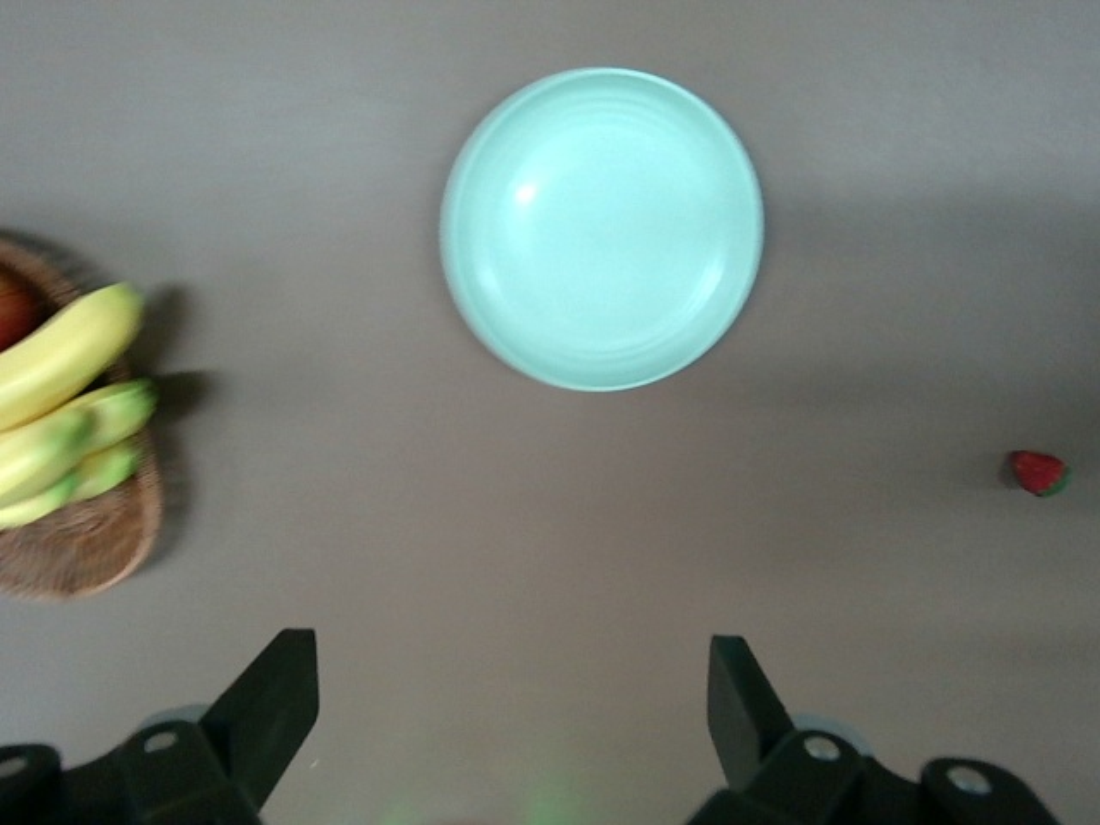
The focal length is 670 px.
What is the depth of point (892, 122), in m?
0.419
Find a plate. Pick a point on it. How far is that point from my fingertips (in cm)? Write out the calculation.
Where the fingertips would meet: at (513, 671), depth ~ 16.4 cm
Plate: at (602, 229), depth ~ 43.7 cm
Ahead = object depth - fingertip depth = 43.7 - 16.4 = 27.3 cm
Right of the fingertips ~ 4.1 cm
Down from the fingertips ~ -18.7 cm
Distance = sqrt(ahead**2 + right**2 + down**2) = sqrt(27.3**2 + 4.1**2 + (-18.7)**2) = 33.3 cm
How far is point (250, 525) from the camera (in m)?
0.523
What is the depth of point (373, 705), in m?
0.587
